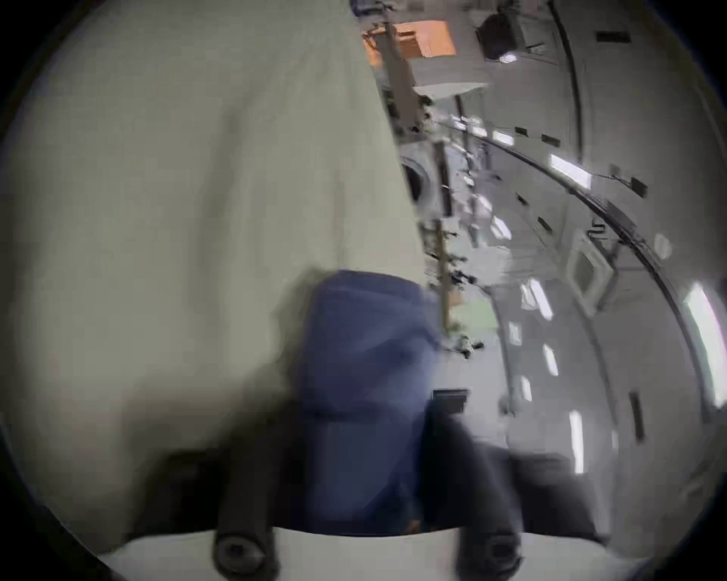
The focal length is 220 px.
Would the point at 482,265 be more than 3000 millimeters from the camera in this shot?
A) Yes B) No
A)
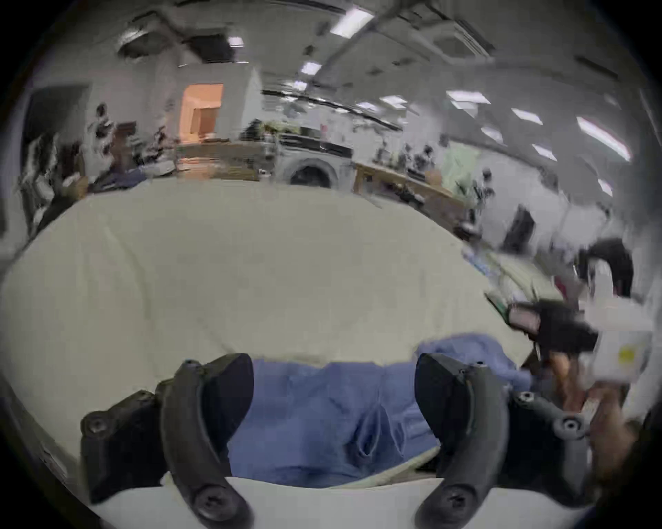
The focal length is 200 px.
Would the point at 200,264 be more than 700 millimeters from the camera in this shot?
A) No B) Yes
A)
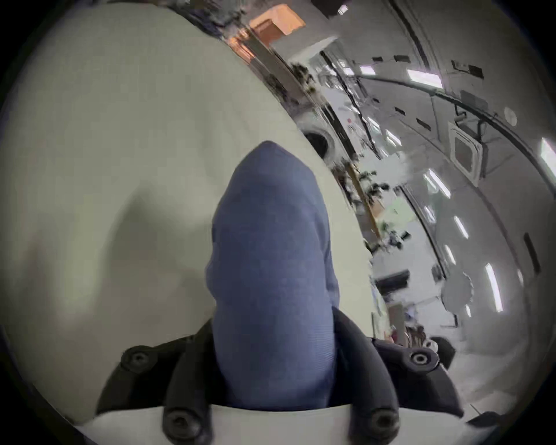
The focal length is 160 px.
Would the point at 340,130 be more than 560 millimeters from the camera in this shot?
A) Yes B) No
A)
